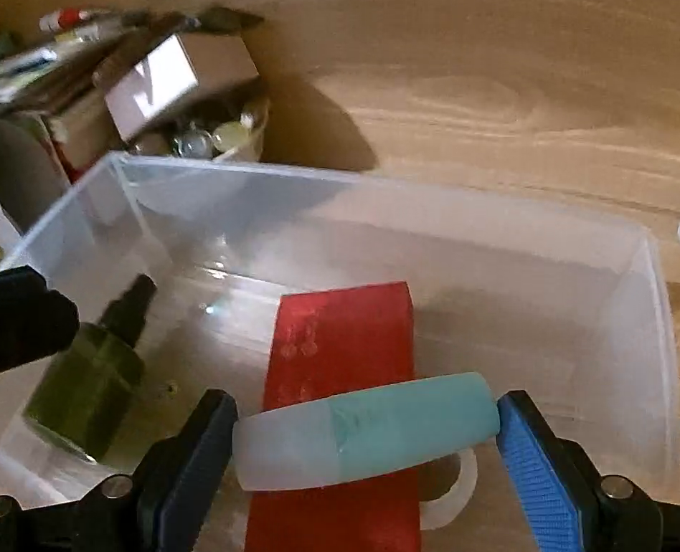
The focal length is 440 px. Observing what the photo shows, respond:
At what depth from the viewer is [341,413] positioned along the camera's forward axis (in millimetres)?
109

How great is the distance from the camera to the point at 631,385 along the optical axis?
0.118m

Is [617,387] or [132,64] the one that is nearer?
[617,387]

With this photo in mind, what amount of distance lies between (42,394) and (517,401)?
0.173 metres

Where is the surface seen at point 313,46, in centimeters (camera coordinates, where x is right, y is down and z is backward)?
(-1.8, -14.4, -25.1)

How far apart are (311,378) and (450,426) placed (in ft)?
0.213

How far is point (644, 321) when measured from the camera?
0.390 ft

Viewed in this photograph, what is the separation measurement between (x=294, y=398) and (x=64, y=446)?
0.114m

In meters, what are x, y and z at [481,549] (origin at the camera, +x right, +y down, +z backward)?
(0.051, 0.100, -0.133)

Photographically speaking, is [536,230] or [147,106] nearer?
[536,230]

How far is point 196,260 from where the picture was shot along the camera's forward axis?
0.246 m

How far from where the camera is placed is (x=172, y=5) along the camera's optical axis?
0.252m

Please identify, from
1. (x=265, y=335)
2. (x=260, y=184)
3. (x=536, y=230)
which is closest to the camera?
(x=536, y=230)

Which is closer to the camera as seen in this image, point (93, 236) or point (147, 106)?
point (93, 236)

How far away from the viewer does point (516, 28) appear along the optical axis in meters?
0.203

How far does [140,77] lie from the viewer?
0.221 m

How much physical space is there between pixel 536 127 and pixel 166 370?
0.251 meters

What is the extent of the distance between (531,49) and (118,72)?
0.768 feet

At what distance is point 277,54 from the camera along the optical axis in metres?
0.262

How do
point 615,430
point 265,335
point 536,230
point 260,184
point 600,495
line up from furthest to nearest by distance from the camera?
point 265,335 → point 260,184 → point 536,230 → point 615,430 → point 600,495

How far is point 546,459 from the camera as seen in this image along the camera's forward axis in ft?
0.261

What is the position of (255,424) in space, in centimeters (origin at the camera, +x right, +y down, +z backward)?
(-2.2, 3.8, -11.0)

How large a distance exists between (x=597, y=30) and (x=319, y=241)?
19.1cm
